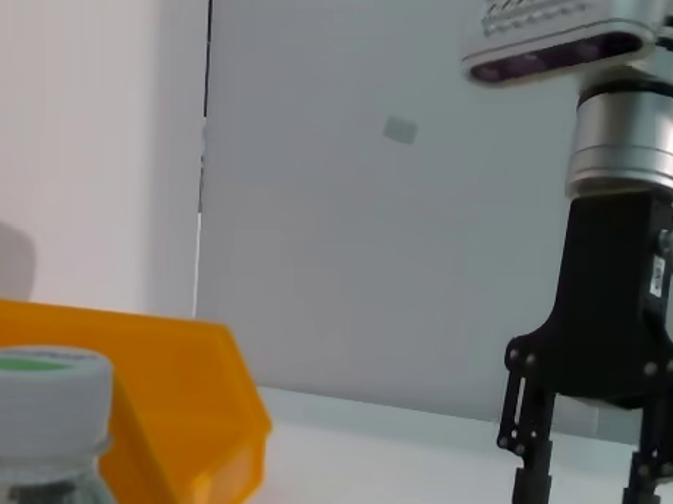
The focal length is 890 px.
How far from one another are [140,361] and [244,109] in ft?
1.301

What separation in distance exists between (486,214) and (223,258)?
27.3 centimetres

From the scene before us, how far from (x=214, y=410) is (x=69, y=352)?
35.6cm

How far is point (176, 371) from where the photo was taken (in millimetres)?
560

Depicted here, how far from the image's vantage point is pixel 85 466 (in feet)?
0.645

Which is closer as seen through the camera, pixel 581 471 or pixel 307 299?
pixel 581 471

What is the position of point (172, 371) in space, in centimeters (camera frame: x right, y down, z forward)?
(-10.2, 7.5, 56.0)

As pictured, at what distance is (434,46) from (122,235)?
336 millimetres

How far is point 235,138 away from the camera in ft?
2.964

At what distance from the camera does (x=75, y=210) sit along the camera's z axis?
71.7cm

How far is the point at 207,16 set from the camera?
89.4cm

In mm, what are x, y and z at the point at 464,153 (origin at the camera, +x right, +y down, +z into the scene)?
(121, -94, 842)

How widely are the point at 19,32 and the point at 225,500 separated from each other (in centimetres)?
35.6

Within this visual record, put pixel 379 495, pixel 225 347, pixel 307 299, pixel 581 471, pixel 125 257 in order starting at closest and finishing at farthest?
pixel 225 347 → pixel 379 495 → pixel 581 471 → pixel 125 257 → pixel 307 299

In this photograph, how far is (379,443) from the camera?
29.40 inches

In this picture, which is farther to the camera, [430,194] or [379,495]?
[430,194]

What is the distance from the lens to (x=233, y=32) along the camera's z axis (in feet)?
2.928

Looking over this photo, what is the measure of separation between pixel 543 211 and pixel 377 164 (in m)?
0.164

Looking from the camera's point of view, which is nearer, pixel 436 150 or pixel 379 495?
pixel 379 495

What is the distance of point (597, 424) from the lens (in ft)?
2.755

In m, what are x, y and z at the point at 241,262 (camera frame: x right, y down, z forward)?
(-0.097, 0.011, 0.915)

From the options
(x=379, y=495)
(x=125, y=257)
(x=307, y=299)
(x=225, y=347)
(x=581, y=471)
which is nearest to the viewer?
(x=225, y=347)

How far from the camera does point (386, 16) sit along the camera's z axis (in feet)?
2.789
